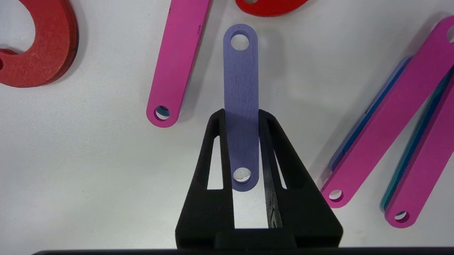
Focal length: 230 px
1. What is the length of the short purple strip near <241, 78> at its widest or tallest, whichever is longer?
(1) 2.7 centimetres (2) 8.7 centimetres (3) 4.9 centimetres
2
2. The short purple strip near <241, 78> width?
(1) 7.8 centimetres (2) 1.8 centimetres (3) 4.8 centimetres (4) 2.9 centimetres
2
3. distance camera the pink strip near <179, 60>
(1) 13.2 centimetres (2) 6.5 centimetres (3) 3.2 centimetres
1
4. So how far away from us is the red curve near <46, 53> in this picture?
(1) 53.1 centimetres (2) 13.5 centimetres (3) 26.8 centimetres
2
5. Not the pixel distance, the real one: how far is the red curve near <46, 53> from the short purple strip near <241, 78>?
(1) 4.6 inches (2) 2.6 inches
1
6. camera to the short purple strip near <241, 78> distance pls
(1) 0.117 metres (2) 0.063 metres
1
